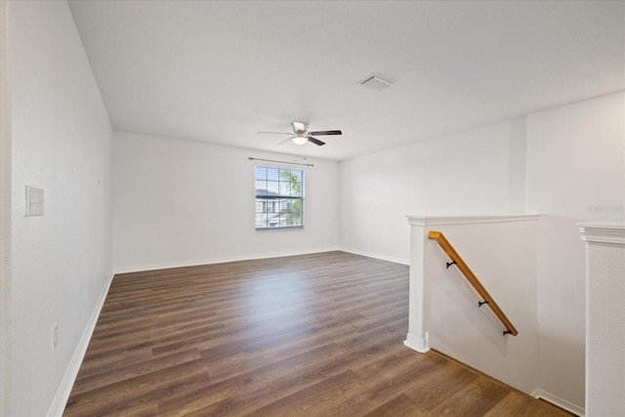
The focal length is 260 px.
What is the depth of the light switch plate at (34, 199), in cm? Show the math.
Endpoints: (33, 186), (33, 216)
True size: about 13.6 cm
Size in the image = 216 - 186 = 30 px
Depth = focal length * true size / size in the image = 260 * 13.6 / 30 = 117.9 cm
